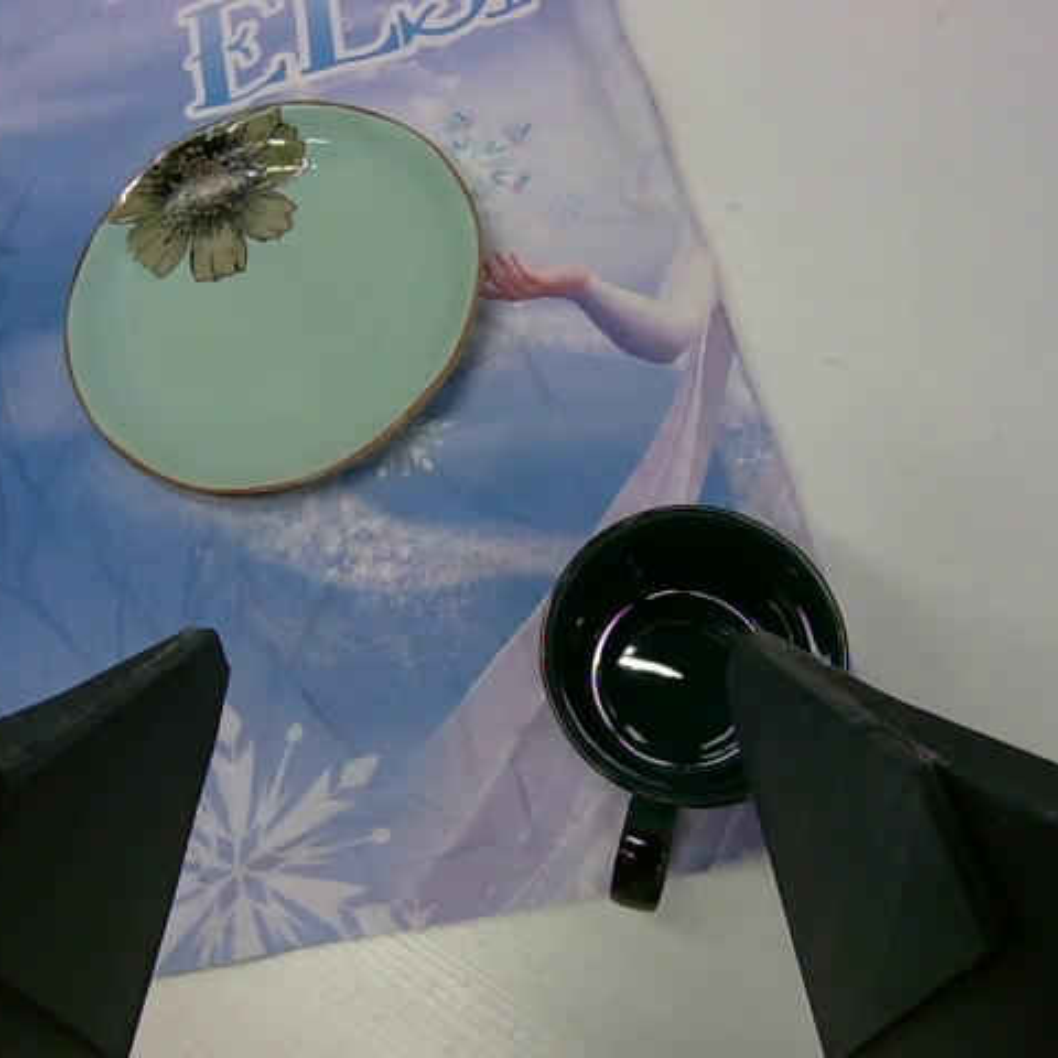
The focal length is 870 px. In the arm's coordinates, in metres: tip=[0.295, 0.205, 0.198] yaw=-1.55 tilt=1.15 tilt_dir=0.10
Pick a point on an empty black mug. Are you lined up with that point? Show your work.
Empty black mug: at (697, 657)
Where the gripper would land, going straight down: (547, 705)
Gap right in the picture ~ 0.048 m
Gap up in the picture ~ 0.022 m
Picture right, in the arm's axes = (cos(yaw), sin(yaw)) = (cos(-1.55), sin(-1.55)) = (0.021, -1.000)
Picture up, in the arm's axes = (-sin(yaw), cos(yaw)) = (1.000, 0.021)
Move = gap right * picture right + gap up * picture up = 0.048 * (0.021, -1.000) + 0.022 * (1.000, 0.021) = (0.023, -0.048) m
Target = tip + move = (0.295, 0.205) + (0.023, -0.048) = (0.318, 0.157) m
Length of the move = sqrt(0.023**2 + (-0.048)**2) = 0.053 m
Lined up (within 0.02 m)? 0.053 >= 0.02, so no
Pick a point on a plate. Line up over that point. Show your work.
Plate: at (276, 294)
Where the gripper would land, going straight down: (547, 705)
Gap right in the picture ~ -0.130 m
Gap up in the picture ~ 0.198 m
Picture right, in the arm's axes = (cos(yaw), sin(yaw)) = (cos(-1.55), sin(-1.55)) = (0.021, -1.000)
Picture up, in the arm's axes = (-sin(yaw), cos(yaw)) = (1.000, 0.021)
Move = gap right * picture right + gap up * picture up = -0.130 * (0.021, -1.000) + 0.198 * (1.000, 0.021) = (0.195, 0.134) m
Target = tip + move = (0.295, 0.205) + (0.195, 0.134) = (0.490, 0.339) m
Length of the move = sqrt(0.195**2 + 0.134**2) = 0.237 m
Already lined up (within 0.02 m)? 0.237 >= 0.02, so no
